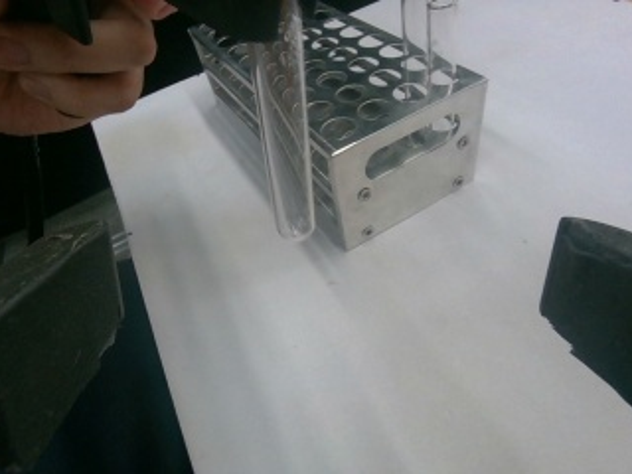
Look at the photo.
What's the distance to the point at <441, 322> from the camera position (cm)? about 22.2 centimetres
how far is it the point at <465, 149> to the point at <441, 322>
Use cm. about 10.8 centimetres
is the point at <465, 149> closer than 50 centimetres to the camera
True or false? true
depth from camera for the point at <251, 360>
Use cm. about 22.6 centimetres
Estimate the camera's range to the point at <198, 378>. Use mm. about 223 millimetres
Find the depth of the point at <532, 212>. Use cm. about 26.1 centimetres
